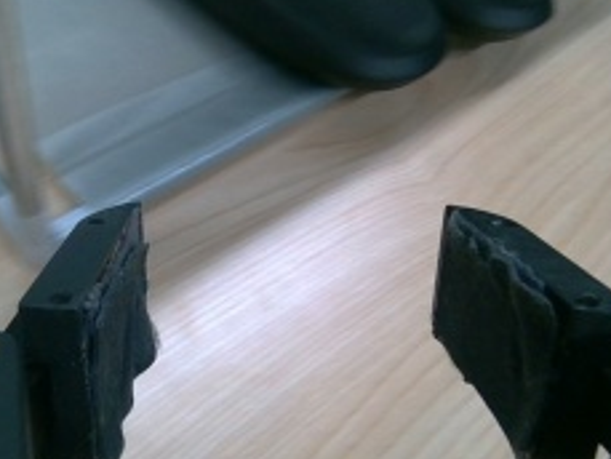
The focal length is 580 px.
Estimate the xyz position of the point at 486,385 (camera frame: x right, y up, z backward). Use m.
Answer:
(0.027, -0.024, -0.091)

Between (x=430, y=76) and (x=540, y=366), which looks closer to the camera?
(x=540, y=366)

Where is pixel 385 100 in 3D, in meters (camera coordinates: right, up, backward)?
(0.039, 0.064, -0.297)

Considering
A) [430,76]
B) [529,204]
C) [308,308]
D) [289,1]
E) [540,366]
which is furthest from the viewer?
[430,76]

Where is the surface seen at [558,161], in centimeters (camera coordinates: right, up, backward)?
(12.8, 3.5, -31.4)

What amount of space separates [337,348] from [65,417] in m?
0.155

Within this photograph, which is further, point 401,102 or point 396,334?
point 401,102

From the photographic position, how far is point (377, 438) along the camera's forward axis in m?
0.204

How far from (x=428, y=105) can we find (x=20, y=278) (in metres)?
0.212

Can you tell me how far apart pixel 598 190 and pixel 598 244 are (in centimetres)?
3.4

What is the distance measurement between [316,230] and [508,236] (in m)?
0.151

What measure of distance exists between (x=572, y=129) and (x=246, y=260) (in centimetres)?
20.8

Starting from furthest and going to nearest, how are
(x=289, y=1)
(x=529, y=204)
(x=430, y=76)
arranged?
(x=430, y=76) → (x=529, y=204) → (x=289, y=1)

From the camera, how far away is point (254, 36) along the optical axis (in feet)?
0.873

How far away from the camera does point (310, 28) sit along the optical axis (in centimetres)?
25.6

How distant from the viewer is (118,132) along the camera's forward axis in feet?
0.752

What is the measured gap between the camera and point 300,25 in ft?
0.840

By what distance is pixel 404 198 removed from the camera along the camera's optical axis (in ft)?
0.875

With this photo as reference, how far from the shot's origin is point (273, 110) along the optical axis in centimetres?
25.8

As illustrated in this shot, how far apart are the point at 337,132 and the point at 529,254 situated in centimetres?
19.6

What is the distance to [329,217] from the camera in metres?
0.248

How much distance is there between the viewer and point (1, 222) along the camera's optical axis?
0.194 metres

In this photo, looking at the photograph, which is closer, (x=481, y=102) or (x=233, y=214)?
(x=233, y=214)
